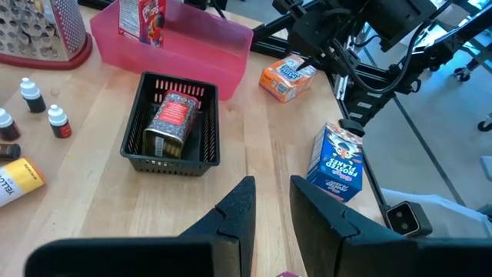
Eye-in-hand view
Counting only the direction the gripper points, the orange box @ <286, 81> is ahead of the jaw tips by 39.6 cm.
Laterally, the black basket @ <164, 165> lies away from the gripper tips by 11.0 cm left.
The black basket lies ahead of the gripper tips, along the gripper axis, by 17.3 cm.
